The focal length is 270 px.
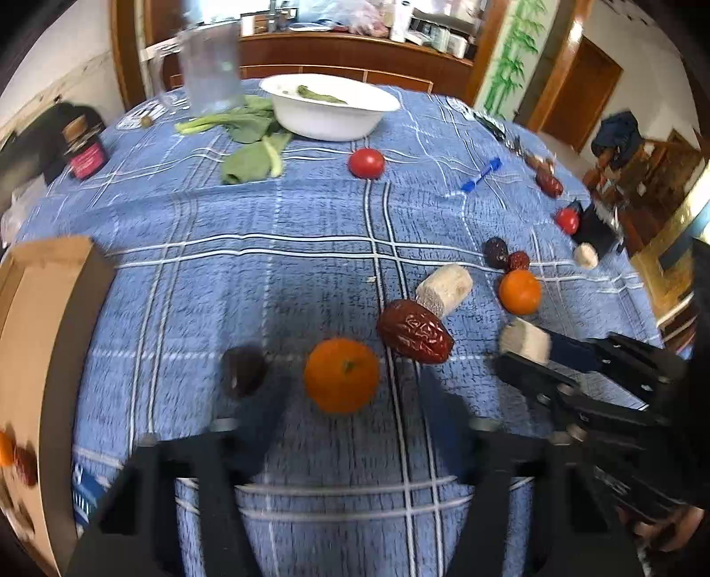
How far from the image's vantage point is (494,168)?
27.8 cm

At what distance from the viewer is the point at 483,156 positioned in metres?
0.297

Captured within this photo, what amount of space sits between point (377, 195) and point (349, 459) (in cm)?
18.7

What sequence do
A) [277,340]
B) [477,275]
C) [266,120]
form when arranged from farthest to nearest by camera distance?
1. [266,120]
2. [477,275]
3. [277,340]

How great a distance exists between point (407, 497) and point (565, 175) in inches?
19.72

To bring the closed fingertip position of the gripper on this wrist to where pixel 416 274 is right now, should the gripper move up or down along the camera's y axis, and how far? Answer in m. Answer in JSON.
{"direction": "up", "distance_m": 0.051}

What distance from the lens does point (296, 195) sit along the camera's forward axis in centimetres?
20.0

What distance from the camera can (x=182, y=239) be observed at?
17.2 cm

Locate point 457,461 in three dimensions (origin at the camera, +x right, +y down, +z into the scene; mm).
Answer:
(33, 51, 70)

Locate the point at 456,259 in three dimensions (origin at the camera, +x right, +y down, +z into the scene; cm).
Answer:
(7.7, -3.0, 19.3)

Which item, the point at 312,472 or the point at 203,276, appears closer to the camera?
the point at 312,472

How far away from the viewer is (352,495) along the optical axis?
0.108m

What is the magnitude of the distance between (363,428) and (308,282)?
0.091 meters

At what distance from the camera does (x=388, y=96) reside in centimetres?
25.3

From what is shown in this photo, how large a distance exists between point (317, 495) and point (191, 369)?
0.094m

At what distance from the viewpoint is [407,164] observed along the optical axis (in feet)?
0.814

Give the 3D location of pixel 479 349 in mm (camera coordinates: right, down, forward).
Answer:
(80, 32, 158)

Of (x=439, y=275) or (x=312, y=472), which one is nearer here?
(x=312, y=472)

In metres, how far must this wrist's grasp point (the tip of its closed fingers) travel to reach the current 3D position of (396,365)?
0.029

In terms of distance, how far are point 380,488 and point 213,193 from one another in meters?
0.229

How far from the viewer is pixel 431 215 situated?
217 mm

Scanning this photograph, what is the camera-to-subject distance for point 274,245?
0.177 metres

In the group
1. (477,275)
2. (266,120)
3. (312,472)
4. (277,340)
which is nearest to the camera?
(312,472)

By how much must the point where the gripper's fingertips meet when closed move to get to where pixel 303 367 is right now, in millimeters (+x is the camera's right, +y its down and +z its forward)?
(-26, 1, 8)

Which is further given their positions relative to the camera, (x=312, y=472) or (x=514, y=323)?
(x=514, y=323)

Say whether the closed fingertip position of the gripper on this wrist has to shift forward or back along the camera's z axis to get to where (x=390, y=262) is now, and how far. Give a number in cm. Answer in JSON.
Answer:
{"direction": "forward", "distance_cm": 5.1}

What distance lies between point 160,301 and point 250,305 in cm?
6.5
